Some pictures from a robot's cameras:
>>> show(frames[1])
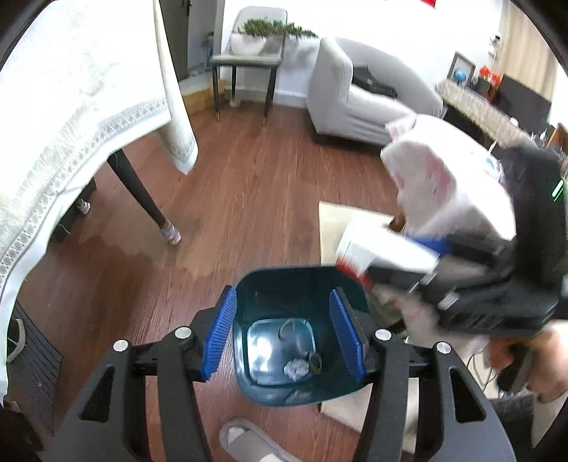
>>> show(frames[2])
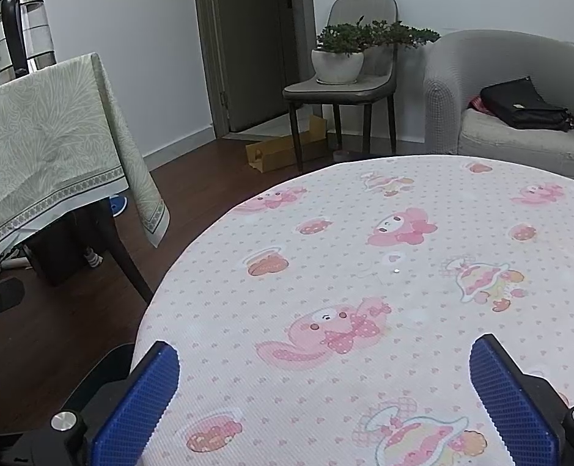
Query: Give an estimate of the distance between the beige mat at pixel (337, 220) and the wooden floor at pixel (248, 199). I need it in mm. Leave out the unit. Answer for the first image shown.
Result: 353
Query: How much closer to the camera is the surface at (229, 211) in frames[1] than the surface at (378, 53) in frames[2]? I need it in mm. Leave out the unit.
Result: 688
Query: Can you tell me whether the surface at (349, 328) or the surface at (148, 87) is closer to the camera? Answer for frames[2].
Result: surface at (349, 328)
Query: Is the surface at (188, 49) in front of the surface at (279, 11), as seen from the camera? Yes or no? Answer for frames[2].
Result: Yes
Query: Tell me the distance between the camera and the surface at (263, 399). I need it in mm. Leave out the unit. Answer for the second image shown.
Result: 184
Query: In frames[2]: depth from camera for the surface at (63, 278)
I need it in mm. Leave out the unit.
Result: 1245
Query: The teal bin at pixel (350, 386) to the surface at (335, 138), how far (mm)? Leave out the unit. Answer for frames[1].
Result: 1302
